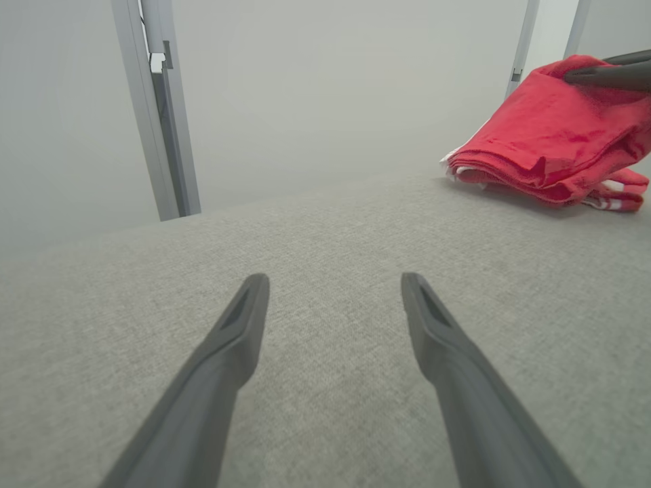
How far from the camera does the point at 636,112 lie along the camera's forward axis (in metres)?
0.251

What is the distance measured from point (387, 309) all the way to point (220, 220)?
0.153 m

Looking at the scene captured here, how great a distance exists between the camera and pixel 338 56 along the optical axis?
0.629m

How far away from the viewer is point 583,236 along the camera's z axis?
23.2 cm

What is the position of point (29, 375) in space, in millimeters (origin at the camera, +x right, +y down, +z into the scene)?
(-111, 49, 123)

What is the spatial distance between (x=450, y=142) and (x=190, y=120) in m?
0.683

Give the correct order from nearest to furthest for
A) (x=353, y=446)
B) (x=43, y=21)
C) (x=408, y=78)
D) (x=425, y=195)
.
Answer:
(x=353, y=446)
(x=425, y=195)
(x=43, y=21)
(x=408, y=78)

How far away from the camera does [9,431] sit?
0.337 ft

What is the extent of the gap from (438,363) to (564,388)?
79 mm

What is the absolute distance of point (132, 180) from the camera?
1.667ft

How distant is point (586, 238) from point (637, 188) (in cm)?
12.6

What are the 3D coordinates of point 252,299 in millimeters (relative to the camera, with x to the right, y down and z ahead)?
(-19, 15, 88)

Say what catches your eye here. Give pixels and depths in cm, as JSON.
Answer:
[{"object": "garment", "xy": [558, 143], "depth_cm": 27.8}]

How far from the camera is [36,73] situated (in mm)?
402

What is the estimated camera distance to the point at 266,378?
121 mm

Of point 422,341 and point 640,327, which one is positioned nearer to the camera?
point 422,341

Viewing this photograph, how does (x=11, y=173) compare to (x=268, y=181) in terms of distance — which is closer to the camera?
(x=11, y=173)

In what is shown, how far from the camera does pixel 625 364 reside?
12.7 centimetres
